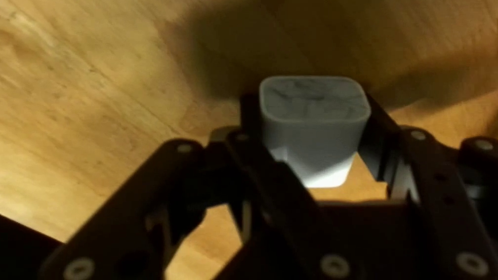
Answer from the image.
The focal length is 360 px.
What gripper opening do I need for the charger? 0.037 metres.
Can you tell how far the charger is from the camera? 0.141 metres.
